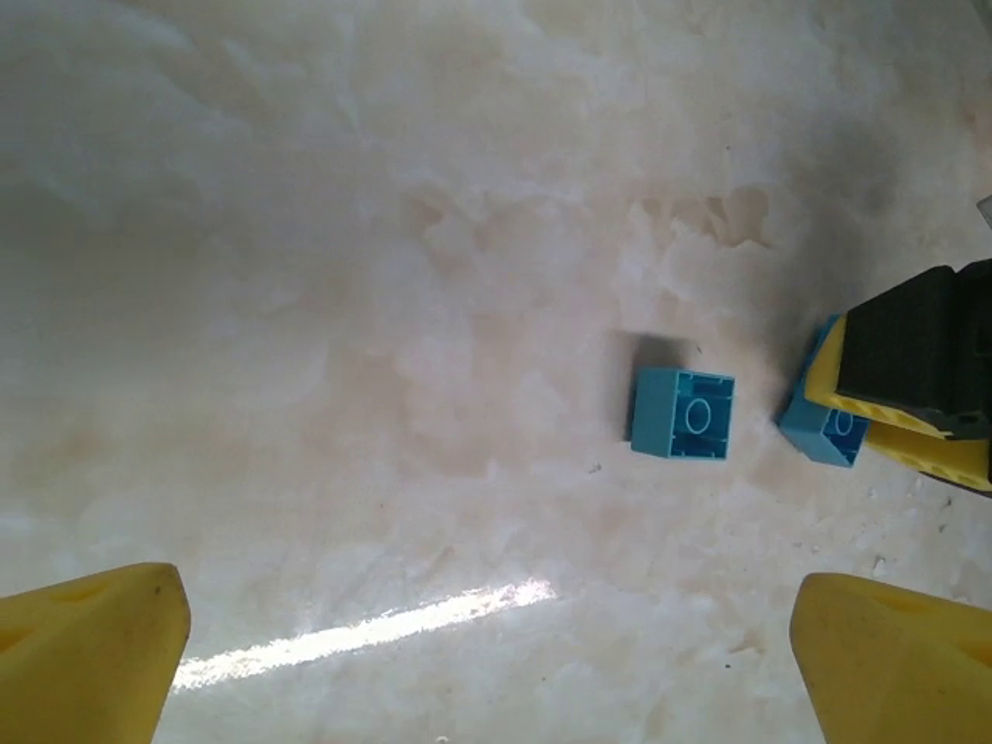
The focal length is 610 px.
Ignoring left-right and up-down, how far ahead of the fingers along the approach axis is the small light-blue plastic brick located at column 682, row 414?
4.8 inches

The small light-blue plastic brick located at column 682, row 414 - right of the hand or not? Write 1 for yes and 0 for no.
1

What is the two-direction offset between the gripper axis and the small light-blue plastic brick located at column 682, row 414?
right by 2.7 inches, then down by 1.4 inches

